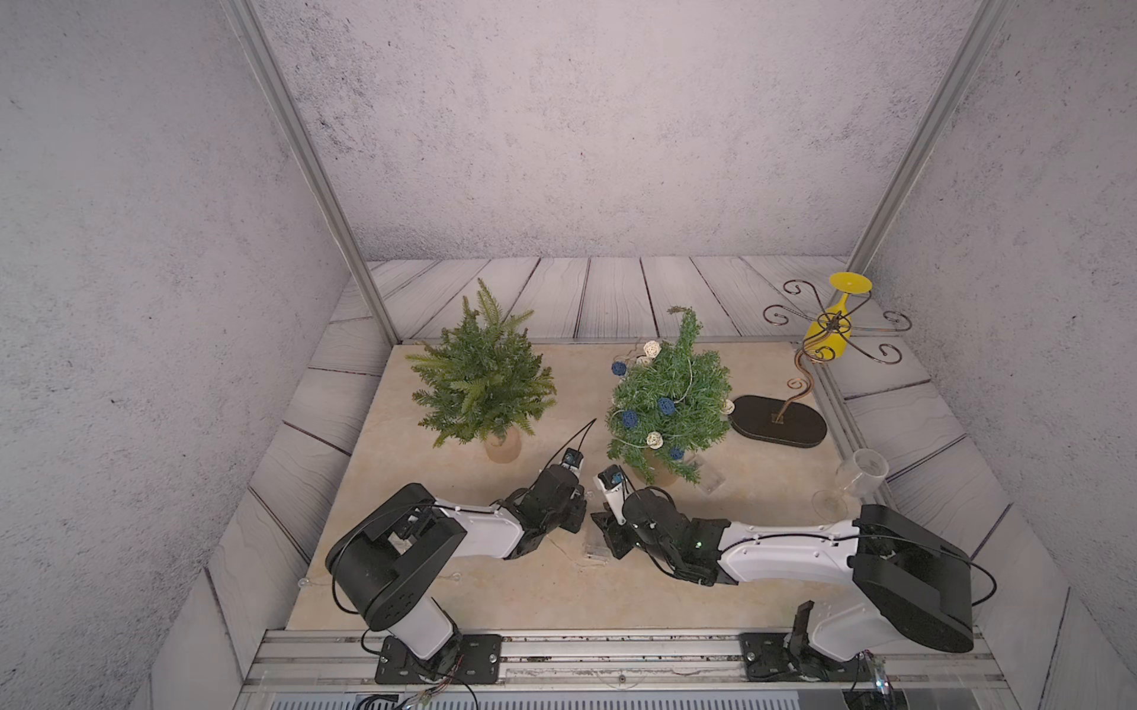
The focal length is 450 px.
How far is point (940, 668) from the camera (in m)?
0.73
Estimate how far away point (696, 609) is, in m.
0.80
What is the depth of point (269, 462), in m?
0.78
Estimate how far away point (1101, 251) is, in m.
0.58
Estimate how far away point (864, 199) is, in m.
0.97
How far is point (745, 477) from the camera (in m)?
0.97
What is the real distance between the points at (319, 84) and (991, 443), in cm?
131.9
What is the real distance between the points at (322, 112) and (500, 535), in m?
0.83
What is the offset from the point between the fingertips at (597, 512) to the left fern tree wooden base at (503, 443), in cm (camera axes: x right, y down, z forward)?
-20.0, -10.8, 13.8
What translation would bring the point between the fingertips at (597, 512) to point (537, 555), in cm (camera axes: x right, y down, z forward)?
-11.5, 9.4, 3.2
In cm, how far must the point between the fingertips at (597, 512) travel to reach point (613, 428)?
16.1
